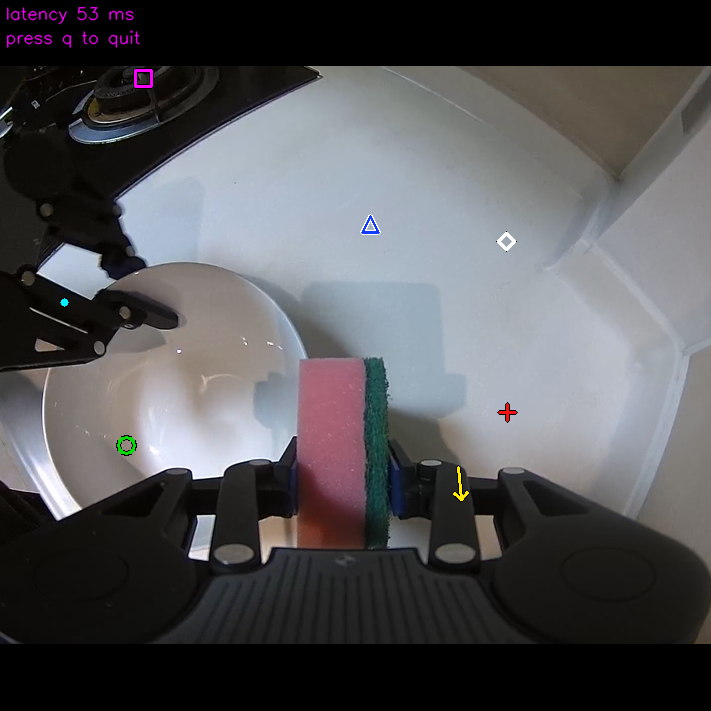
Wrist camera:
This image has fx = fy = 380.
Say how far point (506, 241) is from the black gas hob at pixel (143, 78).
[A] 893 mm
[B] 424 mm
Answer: [B]
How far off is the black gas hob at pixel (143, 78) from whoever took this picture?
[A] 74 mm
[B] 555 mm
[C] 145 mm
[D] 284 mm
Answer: [D]
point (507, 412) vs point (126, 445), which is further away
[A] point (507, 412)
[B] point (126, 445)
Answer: [A]
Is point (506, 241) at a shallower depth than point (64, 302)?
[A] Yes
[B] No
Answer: [B]
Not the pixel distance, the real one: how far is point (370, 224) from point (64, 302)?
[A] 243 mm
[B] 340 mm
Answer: [A]
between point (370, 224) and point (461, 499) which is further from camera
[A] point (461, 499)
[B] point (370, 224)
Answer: [B]
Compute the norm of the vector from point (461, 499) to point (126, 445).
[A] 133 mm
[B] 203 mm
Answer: [B]
